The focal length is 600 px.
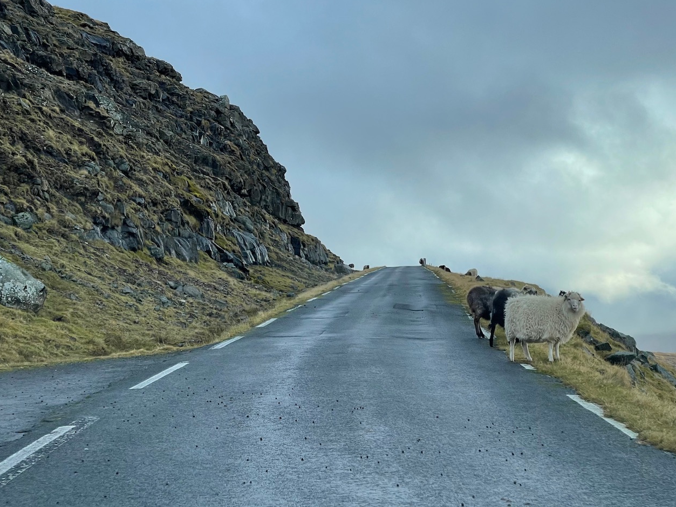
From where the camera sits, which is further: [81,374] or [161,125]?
[161,125]

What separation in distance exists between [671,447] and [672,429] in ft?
3.31

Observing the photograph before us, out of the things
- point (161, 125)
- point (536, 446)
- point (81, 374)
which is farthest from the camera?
point (161, 125)

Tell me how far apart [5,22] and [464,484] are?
52769 mm

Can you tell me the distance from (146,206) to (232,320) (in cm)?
1569

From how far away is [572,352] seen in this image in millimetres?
14086

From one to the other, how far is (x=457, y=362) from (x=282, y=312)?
1288cm

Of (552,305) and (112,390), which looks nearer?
(112,390)

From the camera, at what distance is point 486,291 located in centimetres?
1620

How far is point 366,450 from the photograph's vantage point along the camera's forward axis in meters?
5.73

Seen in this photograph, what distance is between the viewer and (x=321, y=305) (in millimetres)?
26828

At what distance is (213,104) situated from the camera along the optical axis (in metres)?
78.3

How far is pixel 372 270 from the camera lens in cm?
7457

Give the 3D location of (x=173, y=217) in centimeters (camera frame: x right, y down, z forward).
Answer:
(-1056, -234, 3805)

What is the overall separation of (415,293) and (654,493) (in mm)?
28775

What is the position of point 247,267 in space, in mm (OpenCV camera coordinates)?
(-6714, 1055, 44348)

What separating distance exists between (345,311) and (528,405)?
52.1 feet

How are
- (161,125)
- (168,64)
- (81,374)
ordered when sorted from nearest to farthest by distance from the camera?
1. (81,374)
2. (161,125)
3. (168,64)

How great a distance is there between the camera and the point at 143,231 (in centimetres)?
3238

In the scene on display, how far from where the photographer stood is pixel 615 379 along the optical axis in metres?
10.2

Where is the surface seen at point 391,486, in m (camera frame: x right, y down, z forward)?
(0.42, 1.83, 4.74)

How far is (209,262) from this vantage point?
37270 mm
